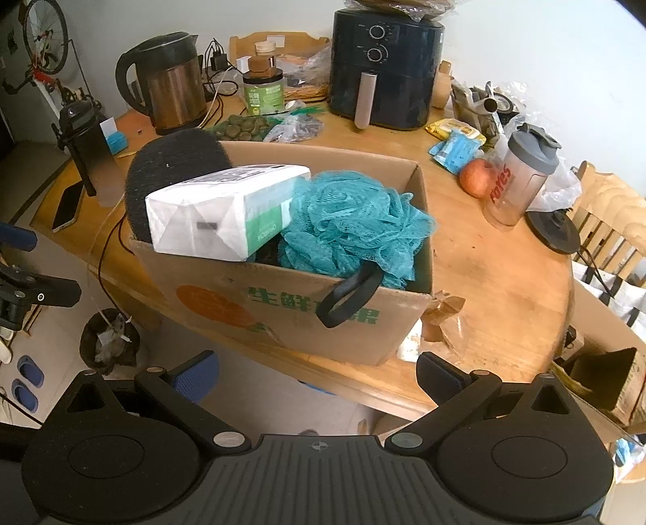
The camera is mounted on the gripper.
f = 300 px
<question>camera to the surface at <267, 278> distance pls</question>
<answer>22.5 centimeters</answer>
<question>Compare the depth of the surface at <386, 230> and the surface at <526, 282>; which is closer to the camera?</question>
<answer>the surface at <386, 230></answer>
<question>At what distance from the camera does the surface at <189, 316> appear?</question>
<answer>34.1 centimeters</answer>
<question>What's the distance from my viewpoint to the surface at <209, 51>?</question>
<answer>78.7 centimeters</answer>
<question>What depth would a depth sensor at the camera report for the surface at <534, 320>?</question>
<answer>38.4 centimeters</answer>
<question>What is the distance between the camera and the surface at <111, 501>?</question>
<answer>3.2 centimeters</answer>
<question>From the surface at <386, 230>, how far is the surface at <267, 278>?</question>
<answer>9.4 centimeters</answer>
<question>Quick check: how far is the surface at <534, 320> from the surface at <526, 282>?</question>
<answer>7.2 centimeters</answer>
